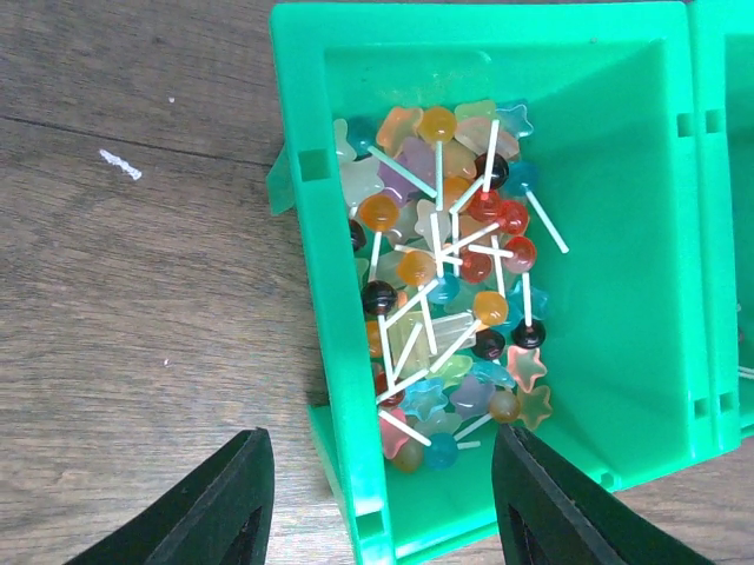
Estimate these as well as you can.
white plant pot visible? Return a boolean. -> False
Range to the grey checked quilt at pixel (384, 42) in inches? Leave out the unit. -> Not in view.
